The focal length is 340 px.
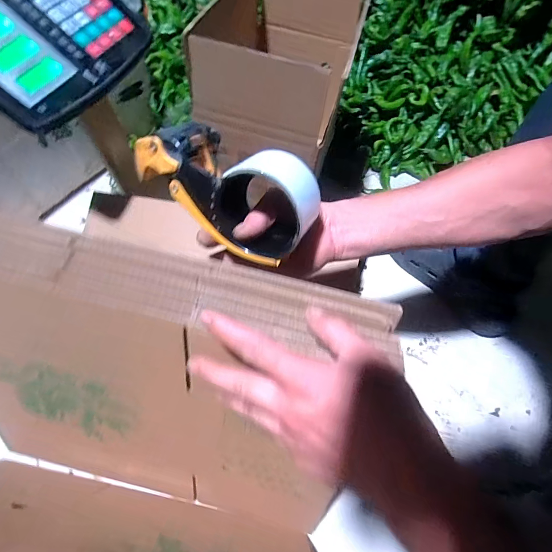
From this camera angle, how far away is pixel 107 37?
461 millimetres

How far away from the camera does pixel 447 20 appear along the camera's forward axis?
0.77m

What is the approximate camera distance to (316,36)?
57.9 cm

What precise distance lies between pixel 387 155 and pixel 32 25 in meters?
0.66

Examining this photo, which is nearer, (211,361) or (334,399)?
(334,399)

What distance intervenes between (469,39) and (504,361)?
72.2cm

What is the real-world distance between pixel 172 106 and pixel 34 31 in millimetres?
401

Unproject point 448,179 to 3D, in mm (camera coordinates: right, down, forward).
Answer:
(172, -96, 340)

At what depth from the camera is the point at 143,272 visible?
289 millimetres

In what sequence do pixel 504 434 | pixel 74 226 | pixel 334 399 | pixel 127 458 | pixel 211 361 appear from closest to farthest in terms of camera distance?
pixel 334 399, pixel 211 361, pixel 127 458, pixel 504 434, pixel 74 226

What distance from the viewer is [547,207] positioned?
32.1 centimetres

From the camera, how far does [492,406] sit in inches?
22.12

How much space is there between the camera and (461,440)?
1.727ft

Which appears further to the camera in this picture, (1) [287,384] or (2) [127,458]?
(2) [127,458]

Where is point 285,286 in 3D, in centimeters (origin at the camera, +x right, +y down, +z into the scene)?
(0.8, 0.9, 29.1)

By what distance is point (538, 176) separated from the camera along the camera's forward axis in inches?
12.37

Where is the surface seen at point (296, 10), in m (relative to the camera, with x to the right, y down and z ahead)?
(0.034, -0.430, 0.553)

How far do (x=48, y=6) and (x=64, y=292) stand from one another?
0.40 meters

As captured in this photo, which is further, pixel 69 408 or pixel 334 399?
pixel 69 408

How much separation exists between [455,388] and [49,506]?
1.932 feet

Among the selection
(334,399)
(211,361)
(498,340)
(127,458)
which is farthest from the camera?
(498,340)

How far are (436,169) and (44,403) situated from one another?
33.22 inches

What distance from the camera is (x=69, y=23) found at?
1.443 feet
